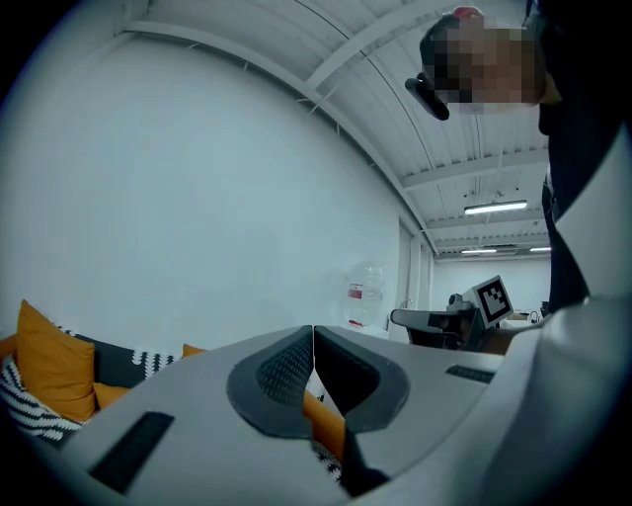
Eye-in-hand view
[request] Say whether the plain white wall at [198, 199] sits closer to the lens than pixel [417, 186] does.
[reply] Yes
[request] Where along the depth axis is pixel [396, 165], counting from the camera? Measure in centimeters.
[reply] 162.2cm
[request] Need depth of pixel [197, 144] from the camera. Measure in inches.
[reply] 20.7in
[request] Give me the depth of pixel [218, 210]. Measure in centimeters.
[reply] 62.2cm
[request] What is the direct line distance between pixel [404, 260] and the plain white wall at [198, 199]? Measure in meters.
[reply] 2.915m
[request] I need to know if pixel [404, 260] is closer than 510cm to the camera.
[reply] Yes
